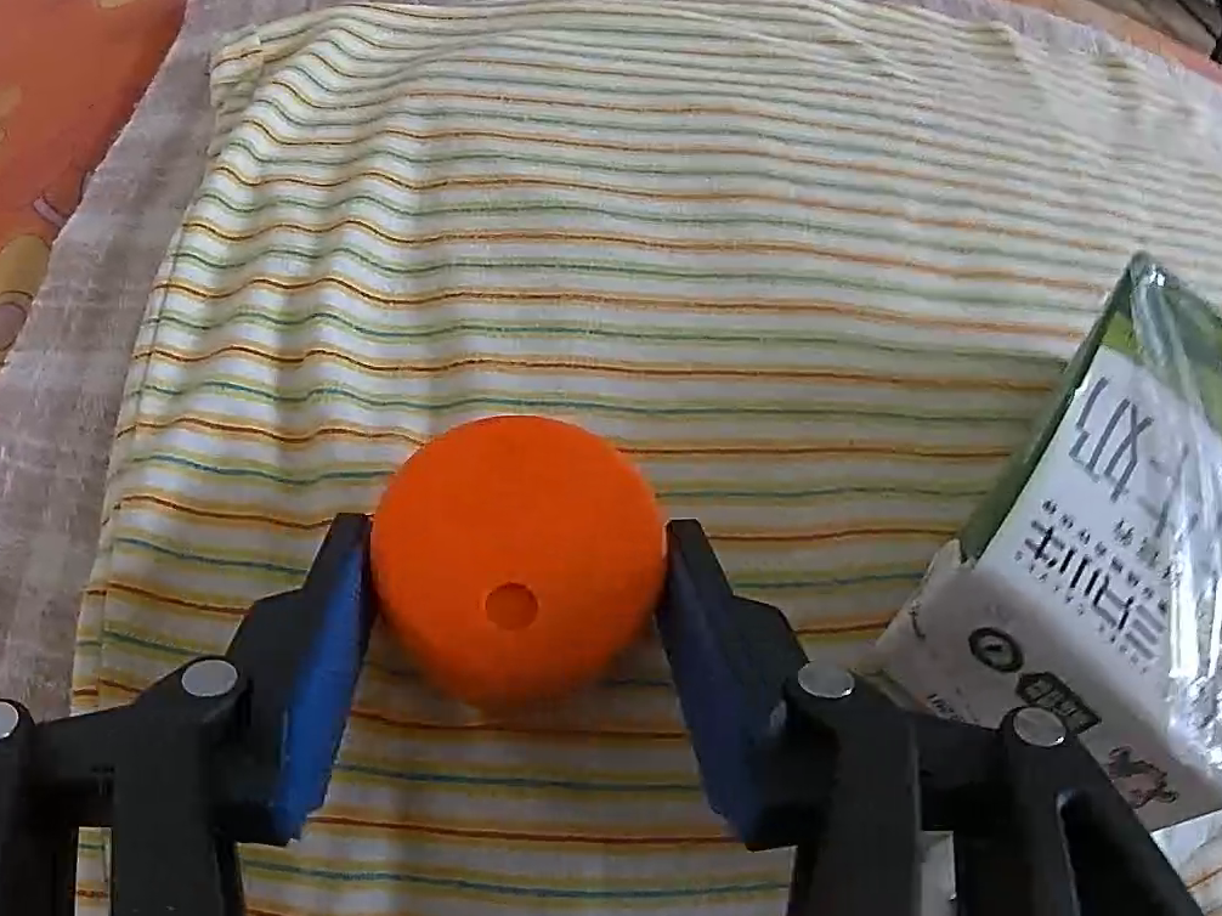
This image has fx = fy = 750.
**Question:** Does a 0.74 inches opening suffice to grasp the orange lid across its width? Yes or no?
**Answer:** No

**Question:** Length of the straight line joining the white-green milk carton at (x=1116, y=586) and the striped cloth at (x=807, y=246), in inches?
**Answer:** 4.4 inches

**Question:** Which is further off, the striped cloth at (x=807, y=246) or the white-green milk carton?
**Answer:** The striped cloth

